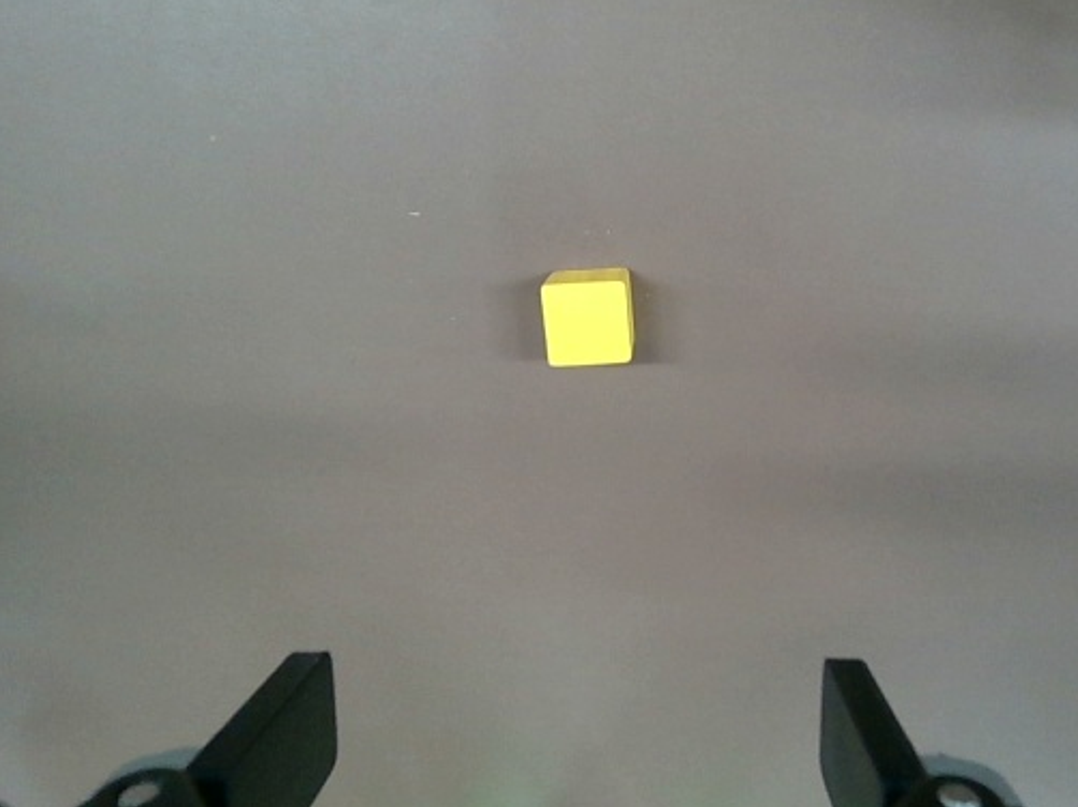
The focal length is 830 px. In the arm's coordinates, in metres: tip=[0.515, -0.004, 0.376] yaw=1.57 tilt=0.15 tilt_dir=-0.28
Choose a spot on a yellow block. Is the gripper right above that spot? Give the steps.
Yellow block: at (585, 303)
Going straight down, the gripper lands at: (642, 314)
Error right in the picture ≈ -0.031 m
Error up in the picture ≈ 0.016 m
Picture right, in the arm's axes = (cos(yaw), sin(yaw)) = (cos(1.57), sin(1.57)) = (0.001, 1.000)
Picture up, in the arm's axes = (-sin(yaw), cos(yaw)) = (-1.000, 0.001)
Move = error right × picture right + error up × picture up = -0.031 × (0.001, 1.000) + 0.016 × (-1.000, 0.001) = (-0.016, -0.031) m
Goal = tip + move = (0.515, -0.004) + (-0.016, -0.031) = (0.499, -0.035) m
Distance to move = √((-0.016)² + (-0.031)²) = 0.035 m
Lined up (within 0.02 m)? 0.035 ≥ 0.02, so no
